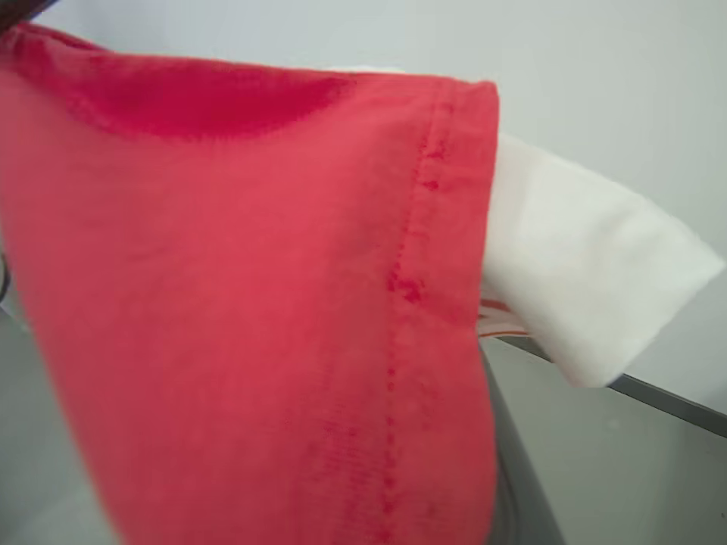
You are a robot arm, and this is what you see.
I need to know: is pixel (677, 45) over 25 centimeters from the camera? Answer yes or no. yes
